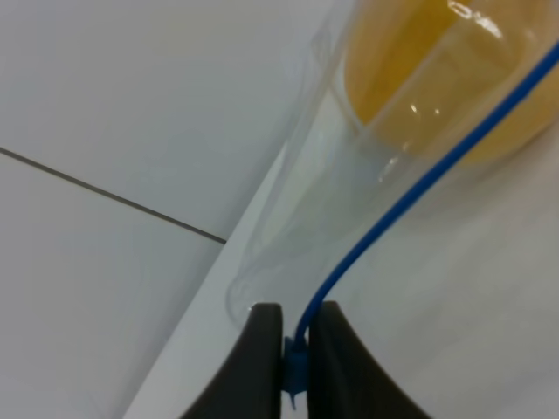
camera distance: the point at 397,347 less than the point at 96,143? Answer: Yes.
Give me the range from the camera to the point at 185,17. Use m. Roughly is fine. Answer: 0.42 meters.
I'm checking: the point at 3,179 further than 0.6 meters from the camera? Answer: No.
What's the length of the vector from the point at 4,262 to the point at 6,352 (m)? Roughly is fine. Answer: 0.08 meters.
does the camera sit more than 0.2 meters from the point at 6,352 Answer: Yes.
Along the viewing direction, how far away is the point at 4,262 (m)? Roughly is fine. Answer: 0.46 meters.
